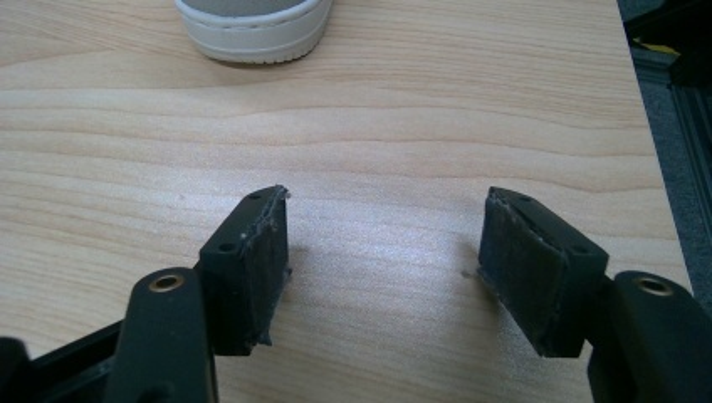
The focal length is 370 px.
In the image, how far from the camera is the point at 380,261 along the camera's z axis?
0.354ft

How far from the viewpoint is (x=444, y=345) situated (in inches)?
3.81

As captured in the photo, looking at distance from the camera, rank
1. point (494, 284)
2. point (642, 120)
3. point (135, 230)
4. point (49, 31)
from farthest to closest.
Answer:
point (49, 31), point (642, 120), point (135, 230), point (494, 284)

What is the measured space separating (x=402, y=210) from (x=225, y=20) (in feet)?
0.294

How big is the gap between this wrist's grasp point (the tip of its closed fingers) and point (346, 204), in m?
0.014

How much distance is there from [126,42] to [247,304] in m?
0.145

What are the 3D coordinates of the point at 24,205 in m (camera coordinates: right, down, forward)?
(-0.106, 0.001, 0.116)

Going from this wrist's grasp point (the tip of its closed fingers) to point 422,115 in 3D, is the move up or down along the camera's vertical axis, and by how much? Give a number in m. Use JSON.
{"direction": "up", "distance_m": 0.039}

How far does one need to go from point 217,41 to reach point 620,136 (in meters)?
0.152

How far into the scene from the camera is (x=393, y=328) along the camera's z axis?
9.9 centimetres

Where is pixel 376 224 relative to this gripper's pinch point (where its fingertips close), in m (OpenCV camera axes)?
(-0.002, 0.001, 0.001)

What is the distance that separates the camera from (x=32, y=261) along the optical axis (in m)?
0.107

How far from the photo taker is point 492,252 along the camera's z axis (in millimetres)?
88

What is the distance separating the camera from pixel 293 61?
0.488 feet

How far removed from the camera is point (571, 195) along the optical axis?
12.0 cm

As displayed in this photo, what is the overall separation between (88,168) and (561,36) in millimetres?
194

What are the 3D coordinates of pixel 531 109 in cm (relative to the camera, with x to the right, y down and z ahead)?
(6.7, -3.4, 13.7)

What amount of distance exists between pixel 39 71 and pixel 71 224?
78mm

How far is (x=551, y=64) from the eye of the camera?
15.0 cm

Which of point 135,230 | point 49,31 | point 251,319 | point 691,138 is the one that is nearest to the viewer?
point 251,319

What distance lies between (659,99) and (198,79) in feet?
3.642

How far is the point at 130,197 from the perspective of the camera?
118 millimetres

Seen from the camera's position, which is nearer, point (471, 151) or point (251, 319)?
point (251, 319)

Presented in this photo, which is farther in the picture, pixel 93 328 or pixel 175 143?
pixel 175 143

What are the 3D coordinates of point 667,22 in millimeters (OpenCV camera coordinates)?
(726, -415, 845)

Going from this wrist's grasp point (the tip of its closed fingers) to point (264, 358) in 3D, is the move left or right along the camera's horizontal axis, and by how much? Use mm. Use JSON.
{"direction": "left", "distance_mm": 33}

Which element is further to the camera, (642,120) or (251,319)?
(642,120)
